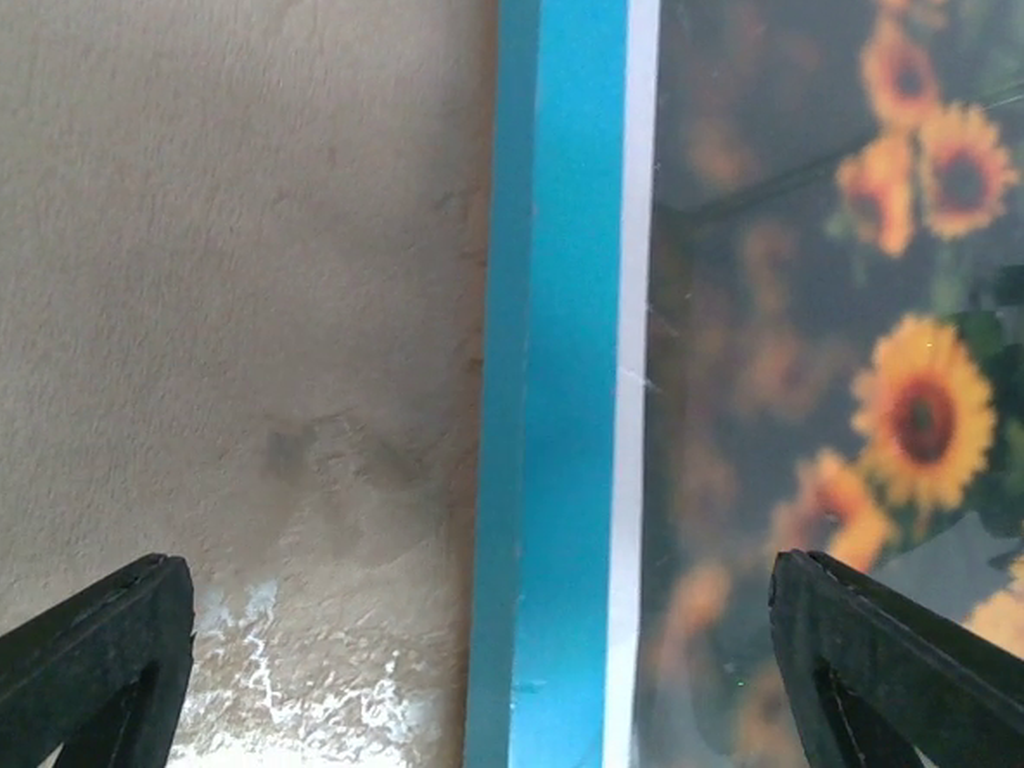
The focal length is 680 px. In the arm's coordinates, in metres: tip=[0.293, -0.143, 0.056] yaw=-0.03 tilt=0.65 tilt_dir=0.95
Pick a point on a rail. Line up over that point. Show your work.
Rail: at (557, 353)
Spot straight below the gripper: (394, 538)
Error right in the image ≈ 0.025 m
Error up in the image ≈ 0.037 m
Image right, in the arm's axes = (cos(yaw), sin(yaw)) = (cos(-0.03), sin(-0.03)) = (1.000, -0.030)
Image up, in the arm's axes = (-sin(yaw), cos(yaw)) = (0.030, 1.000)
Move = error right · image right + error up · image up = 0.025 · (1.000, -0.030) + 0.037 · (0.030, 1.000) = (0.026, 0.036) m
New position = tip + move = (0.293, -0.143) + (0.026, 0.036) = (0.319, -0.107) m
Length of the move = √(0.026² + 0.036²) = 0.044 m
Lined up to begin with (within 0.02 m)? 0.044 ≥ 0.02, so no
